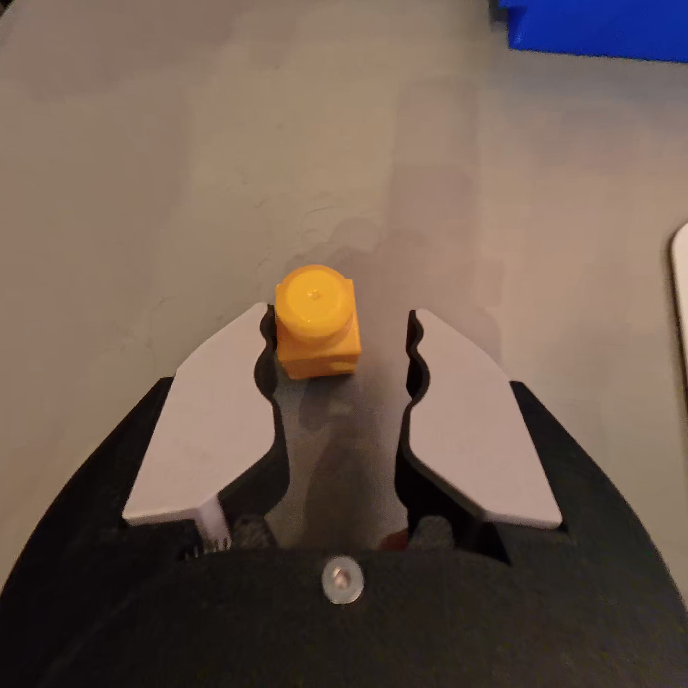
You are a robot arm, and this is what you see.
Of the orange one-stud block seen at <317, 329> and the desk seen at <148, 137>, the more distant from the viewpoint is the desk.
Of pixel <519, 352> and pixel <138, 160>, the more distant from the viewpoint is pixel <138, 160>.
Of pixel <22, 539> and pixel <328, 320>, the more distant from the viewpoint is pixel <22, 539>.
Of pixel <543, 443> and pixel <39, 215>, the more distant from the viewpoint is pixel <39, 215>.
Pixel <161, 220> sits 190 mm from the camera.
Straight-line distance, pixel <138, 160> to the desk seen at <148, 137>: 18 mm.
